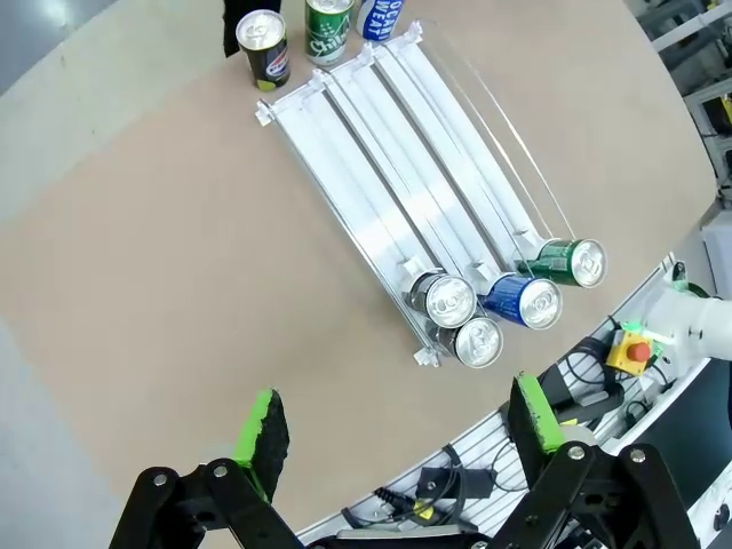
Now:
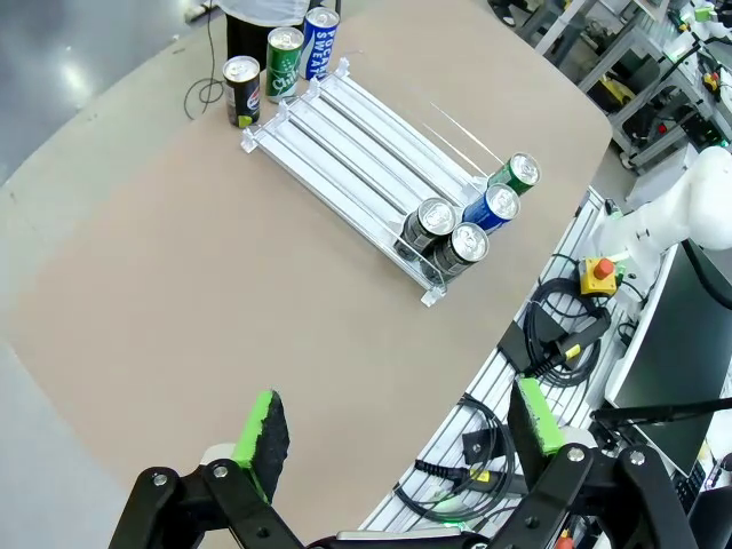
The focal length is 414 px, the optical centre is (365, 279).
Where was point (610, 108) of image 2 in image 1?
[721, 129]
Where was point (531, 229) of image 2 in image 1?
[575, 299]
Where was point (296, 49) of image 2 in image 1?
[341, 13]
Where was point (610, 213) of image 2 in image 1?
[675, 278]
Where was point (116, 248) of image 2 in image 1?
[96, 214]
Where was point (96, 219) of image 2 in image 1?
[82, 174]
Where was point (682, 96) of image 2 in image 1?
out of view
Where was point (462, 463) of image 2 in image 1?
[412, 493]
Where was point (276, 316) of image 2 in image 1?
[247, 333]
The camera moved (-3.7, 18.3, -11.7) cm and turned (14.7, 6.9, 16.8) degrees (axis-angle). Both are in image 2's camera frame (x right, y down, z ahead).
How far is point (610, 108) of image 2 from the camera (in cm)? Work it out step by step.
Same point in image 1: (721, 129)
Lens distortion: too large to triangulate
Depth by eye ≈ 211.3 cm
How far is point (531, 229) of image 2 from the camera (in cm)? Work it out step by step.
Same point in image 1: (575, 299)
Lens distortion: too large to triangulate
Depth by eye ≈ 69.2 cm
